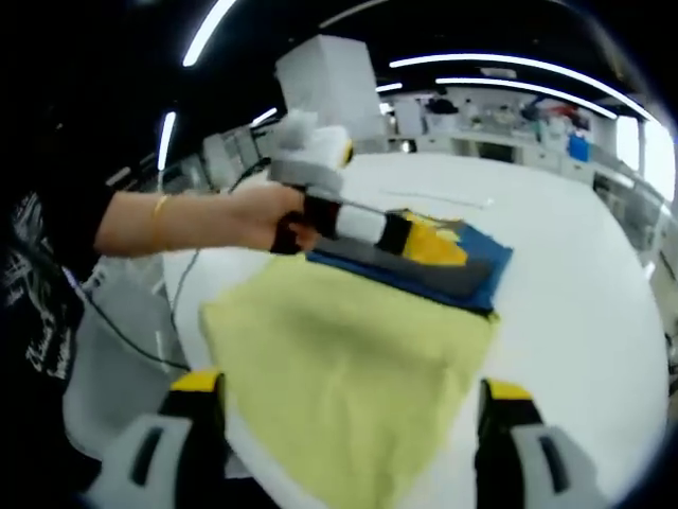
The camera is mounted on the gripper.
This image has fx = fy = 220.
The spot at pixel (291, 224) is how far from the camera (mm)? Close to 202 millimeters.
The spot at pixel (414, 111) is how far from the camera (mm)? Close to 1851 millimeters.
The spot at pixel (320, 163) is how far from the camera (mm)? Close to 169 millimeters.
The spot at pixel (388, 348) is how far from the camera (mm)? Close to 209 millimeters.
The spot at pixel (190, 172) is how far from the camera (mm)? Close to 4075 millimeters.
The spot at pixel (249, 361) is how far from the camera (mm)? Close to 226 millimeters.
